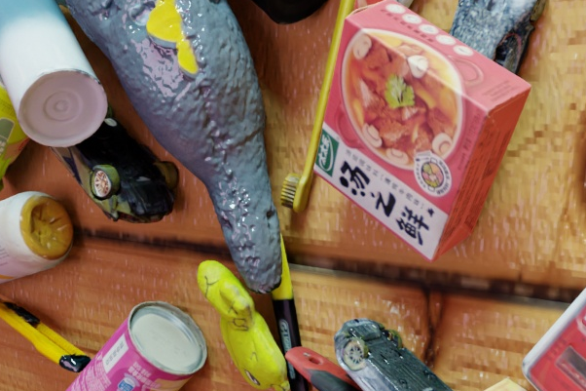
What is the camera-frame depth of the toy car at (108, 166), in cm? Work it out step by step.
Opposite edges: (90, 136), (164, 217)
Physical size parallel to the image plane ~ 8.5 cm
Apparent size = sqrt((164 - 90)**2 + (217 - 136)**2) = 110 px
Focal length ~ 890 px
Distance = focal length * physical size / apparent size = 890 * 8.5 / 110 = 68.8 cm
